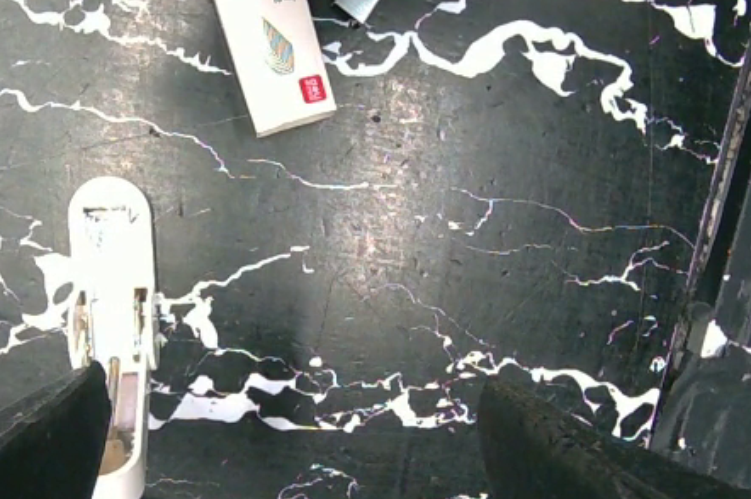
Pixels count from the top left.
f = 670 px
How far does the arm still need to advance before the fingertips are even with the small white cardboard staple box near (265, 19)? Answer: 12.6 cm
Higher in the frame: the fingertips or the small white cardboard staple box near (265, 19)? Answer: the small white cardboard staple box near (265, 19)
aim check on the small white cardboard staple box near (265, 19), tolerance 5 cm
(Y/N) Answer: Y
